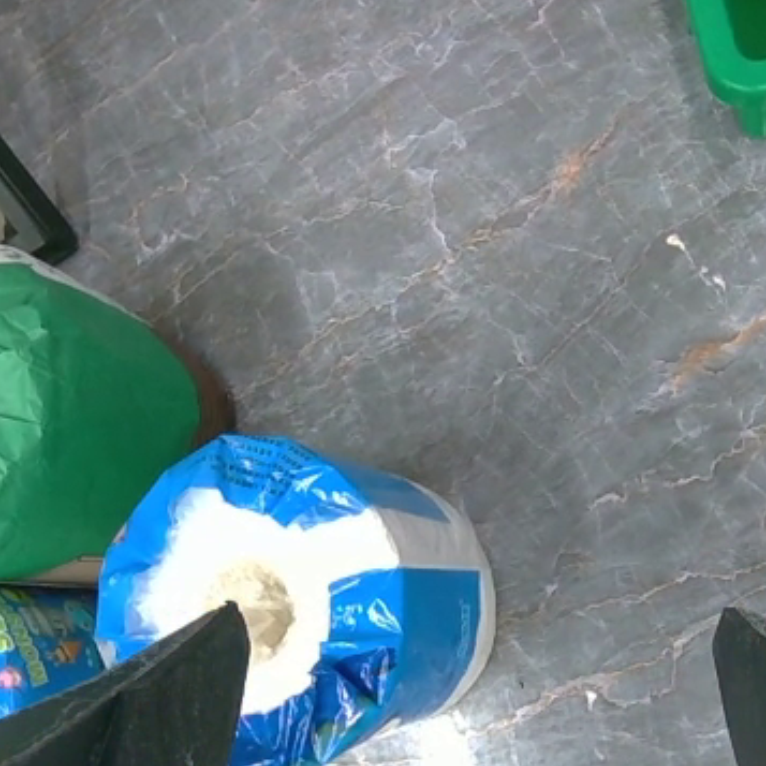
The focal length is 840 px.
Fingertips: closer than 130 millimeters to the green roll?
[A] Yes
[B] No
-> B
